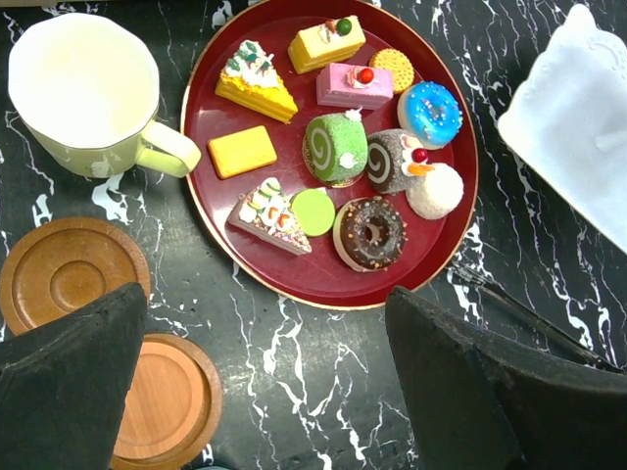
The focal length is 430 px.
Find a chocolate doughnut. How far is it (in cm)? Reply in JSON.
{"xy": [368, 227], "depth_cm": 40.2}
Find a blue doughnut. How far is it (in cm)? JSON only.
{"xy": [429, 112], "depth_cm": 41.3}
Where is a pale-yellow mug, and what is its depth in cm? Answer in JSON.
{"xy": [83, 80], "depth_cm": 24.7}
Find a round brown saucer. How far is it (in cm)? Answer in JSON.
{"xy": [77, 257], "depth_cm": 32.9}
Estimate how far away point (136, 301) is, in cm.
13.9
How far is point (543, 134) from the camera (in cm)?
44.5
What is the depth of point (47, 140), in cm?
24.1
